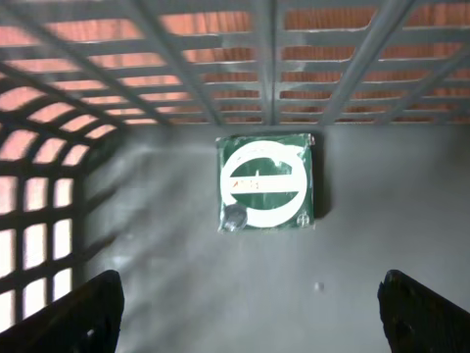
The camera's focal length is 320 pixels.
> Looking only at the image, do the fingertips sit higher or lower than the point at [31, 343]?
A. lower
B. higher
B
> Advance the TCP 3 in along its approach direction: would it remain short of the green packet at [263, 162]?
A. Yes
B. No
A
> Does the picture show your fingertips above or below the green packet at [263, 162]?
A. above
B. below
B
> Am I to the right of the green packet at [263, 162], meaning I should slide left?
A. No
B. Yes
A
